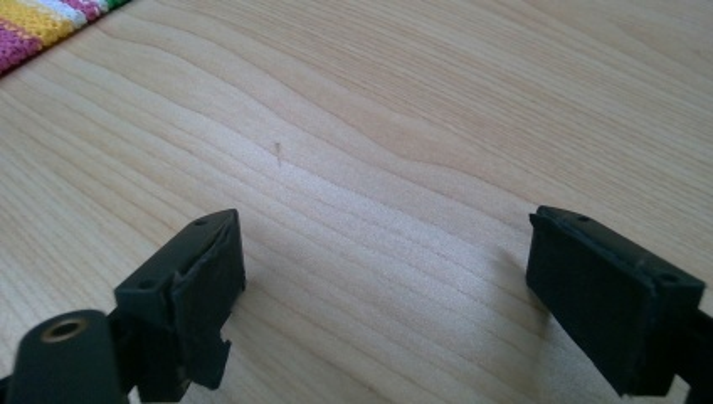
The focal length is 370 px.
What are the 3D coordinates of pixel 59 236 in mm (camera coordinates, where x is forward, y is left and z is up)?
(109, 89, -11)

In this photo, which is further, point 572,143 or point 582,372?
point 572,143

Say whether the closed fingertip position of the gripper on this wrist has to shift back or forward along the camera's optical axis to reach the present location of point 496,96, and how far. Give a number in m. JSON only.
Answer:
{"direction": "forward", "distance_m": 0.025}

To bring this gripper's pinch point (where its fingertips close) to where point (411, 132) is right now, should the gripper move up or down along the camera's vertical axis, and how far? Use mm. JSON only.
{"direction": "up", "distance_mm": 31}

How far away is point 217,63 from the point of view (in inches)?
5.70

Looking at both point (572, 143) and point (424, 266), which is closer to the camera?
point (424, 266)

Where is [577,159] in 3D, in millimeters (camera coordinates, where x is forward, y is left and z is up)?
(124, -76, 15)

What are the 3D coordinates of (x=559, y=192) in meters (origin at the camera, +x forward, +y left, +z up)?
(0.118, -0.066, 0.003)

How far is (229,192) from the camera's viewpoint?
11.7 cm

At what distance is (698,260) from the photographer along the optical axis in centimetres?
10.8

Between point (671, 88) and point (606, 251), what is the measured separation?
0.118m

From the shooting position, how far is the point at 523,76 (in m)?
0.142

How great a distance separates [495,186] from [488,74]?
0.051m

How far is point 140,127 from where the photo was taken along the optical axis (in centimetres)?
12.9

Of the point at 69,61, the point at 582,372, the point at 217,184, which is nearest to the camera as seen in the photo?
the point at 582,372

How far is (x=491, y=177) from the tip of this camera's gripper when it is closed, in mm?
39

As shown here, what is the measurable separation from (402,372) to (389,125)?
8.0cm

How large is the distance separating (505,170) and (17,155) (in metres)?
0.164

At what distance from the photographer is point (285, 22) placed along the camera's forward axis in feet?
0.515

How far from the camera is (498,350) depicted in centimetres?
9.5

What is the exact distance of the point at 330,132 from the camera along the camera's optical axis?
0.422 ft

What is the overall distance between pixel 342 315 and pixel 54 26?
16.4 cm

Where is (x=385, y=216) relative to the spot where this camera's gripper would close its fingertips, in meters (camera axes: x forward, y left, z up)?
(0.001, 0.000, 0.002)

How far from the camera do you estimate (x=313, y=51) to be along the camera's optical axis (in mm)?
148

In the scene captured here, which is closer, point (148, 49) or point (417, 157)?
point (417, 157)

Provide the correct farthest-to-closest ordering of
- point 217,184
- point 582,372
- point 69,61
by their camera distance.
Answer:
point 69,61, point 217,184, point 582,372

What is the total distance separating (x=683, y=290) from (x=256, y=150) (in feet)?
0.371
